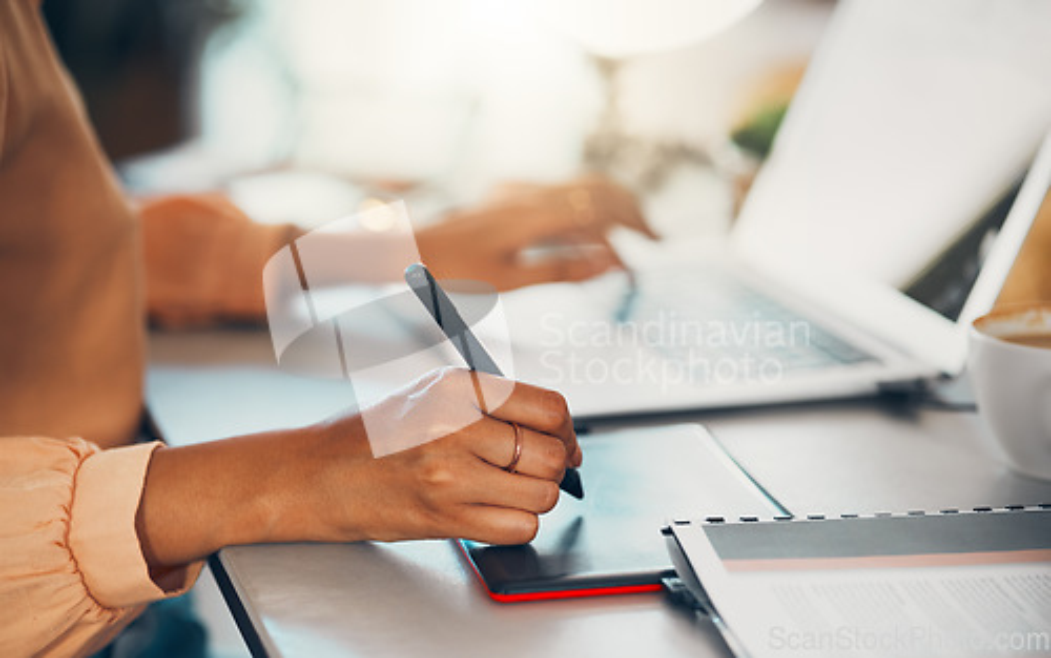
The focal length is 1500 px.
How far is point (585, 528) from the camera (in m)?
0.808
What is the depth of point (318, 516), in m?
0.809
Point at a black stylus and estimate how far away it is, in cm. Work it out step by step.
Position in the image: (467, 343)
Opposite edges: (410, 265), (583, 497)
Span in pixels = √((583 - 410)² + (497 - 265)²) = 289 px
Real span ≈ 15.7 cm
Distance = focal length · real span / span in pixels = 1500 · 15.7 / 289 = 81.5 cm
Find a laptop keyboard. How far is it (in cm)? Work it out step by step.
Position in the image: (732, 326)
Opposite edges: (635, 301), (873, 360)
Span in pixels = √((873 - 635)² + (360 - 301)²) = 245 px
Real span ≈ 18.4 cm
Distance = focal length · real span / span in pixels = 1500 · 18.4 / 245 = 112.7 cm
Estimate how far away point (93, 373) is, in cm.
108.6
